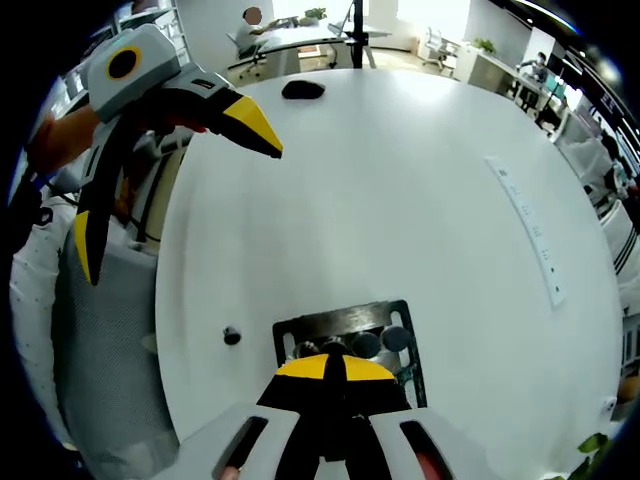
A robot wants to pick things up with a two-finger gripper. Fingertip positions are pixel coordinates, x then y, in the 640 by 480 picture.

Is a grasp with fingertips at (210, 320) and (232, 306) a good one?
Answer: No

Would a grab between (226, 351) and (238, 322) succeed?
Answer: Yes

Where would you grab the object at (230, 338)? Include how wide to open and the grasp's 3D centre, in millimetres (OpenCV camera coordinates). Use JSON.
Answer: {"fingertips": [[210, 324], [258, 349]], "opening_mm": 64, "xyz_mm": [-102, 86, 194]}

